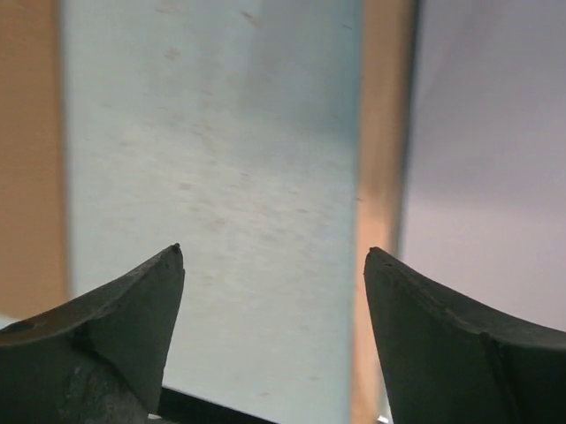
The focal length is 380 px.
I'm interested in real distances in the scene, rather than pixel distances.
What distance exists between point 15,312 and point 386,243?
24.5 cm

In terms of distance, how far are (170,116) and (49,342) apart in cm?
13.4

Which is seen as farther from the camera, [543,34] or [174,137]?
[174,137]

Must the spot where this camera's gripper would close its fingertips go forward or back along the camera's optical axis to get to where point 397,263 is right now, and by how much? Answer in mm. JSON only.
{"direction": "back", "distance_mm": 26}

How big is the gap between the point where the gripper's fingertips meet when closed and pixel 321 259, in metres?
0.058

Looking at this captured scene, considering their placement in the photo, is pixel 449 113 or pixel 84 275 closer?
pixel 449 113

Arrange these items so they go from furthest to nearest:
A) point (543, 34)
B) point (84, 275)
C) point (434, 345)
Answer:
point (84, 275)
point (543, 34)
point (434, 345)

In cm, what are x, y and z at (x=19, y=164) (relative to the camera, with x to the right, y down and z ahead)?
(-13.9, -2.5, 19.8)

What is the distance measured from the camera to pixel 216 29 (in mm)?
158

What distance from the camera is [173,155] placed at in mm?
186

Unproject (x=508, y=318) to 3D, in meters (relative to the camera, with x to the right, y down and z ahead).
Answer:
(0.051, 0.024, 0.085)

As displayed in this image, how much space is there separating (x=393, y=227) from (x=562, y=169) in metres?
0.075

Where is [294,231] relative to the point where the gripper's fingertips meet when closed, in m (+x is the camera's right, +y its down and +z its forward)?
(0.010, -0.007, 0.047)

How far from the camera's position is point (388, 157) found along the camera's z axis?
0.506ft

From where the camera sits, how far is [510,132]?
160mm

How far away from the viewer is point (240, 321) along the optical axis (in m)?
0.230

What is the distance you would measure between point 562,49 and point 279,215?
0.135m

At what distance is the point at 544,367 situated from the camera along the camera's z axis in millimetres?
51

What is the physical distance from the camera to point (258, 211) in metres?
0.194

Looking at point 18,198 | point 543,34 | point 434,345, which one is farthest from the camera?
point 18,198

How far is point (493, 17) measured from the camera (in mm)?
143

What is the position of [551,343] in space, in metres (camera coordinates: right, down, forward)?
(0.043, 0.021, 0.062)

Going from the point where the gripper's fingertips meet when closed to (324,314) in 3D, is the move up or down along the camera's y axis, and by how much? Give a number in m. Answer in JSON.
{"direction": "down", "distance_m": 0.041}

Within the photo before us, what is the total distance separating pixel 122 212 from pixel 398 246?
5.78 inches

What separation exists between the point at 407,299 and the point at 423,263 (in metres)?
0.099

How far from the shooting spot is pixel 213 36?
0.159 m

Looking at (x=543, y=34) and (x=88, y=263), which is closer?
(x=543, y=34)
